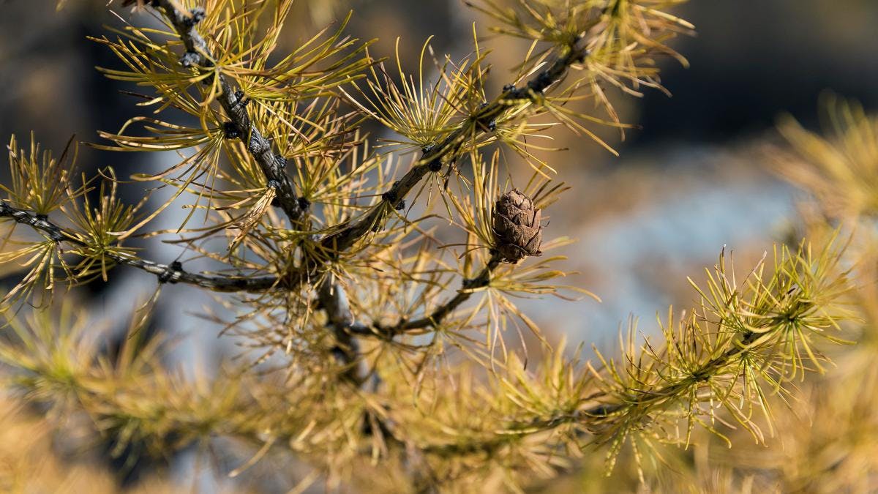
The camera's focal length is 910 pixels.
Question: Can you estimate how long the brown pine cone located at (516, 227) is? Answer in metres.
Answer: 0.024 meters

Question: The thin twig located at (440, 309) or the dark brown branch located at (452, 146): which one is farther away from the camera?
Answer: The thin twig

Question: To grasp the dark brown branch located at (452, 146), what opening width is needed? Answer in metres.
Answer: 0.006 meters

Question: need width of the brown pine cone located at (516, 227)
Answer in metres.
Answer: 0.016 meters

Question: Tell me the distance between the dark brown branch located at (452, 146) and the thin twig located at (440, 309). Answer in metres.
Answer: 0.099 meters

